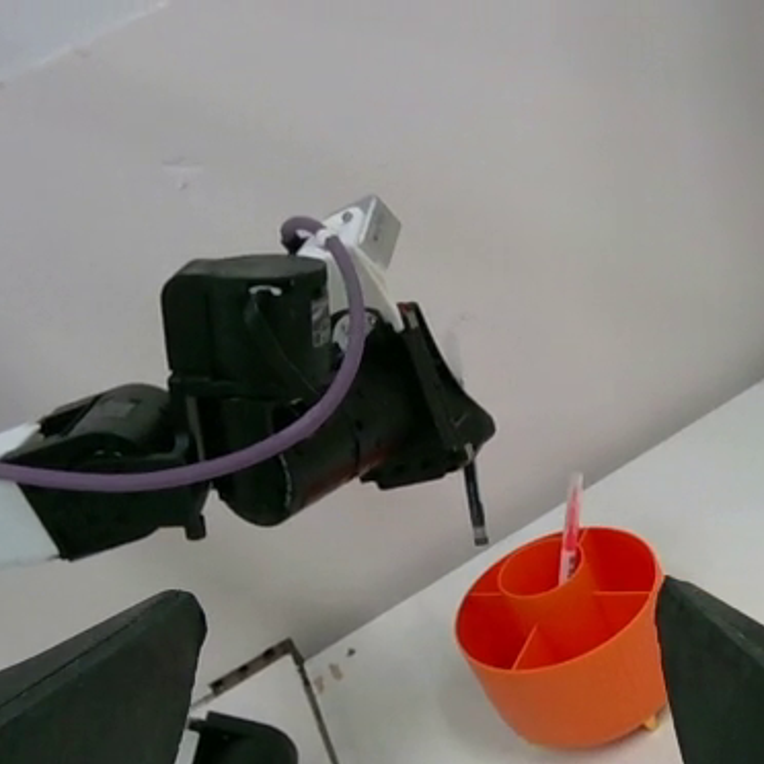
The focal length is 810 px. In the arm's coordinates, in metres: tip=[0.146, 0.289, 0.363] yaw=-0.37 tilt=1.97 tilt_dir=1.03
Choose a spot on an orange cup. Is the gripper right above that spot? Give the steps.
Orange cup: pixel (563, 656)
Going straight down, the gripper lands: below the picture
Error right in the picture ≈ -0.026 m
Error up in the picture ≈ 0.318 m
Picture right, in the arm's axes = (cos(yaw), sin(yaw)) = (cos(-0.37), sin(-0.37)) = (0.932, -0.362)
Picture up, in the arm's axes = (-sin(yaw), cos(yaw)) = (0.362, 0.932)
Move = error right × picture right + error up × picture up = -0.026 × (0.932, -0.362) + 0.318 × (0.362, 0.932) = (0.091, 0.306) m
New position = tip + move = (0.146, 0.289) + (0.091, 0.306) = (0.237, 0.595) m
Distance to move = √(0.091² + 0.306²) = 0.319 m
Lined up (within 0.02 m)? 0.319 ≥ 0.02, so no
